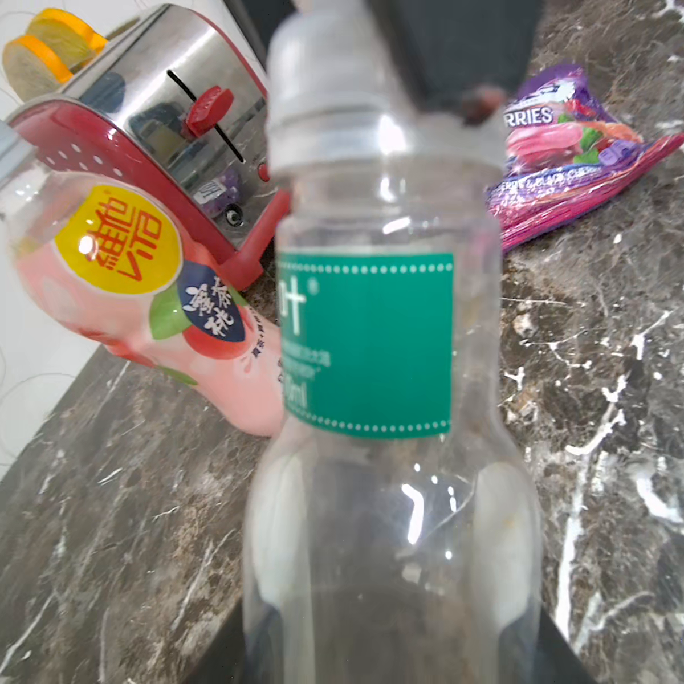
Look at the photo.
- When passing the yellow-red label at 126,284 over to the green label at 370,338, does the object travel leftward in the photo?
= no
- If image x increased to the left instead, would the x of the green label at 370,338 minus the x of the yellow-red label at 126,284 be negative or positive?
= negative
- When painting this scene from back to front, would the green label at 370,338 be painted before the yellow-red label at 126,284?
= no
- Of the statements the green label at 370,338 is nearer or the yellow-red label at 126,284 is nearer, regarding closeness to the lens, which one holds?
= the green label is nearer
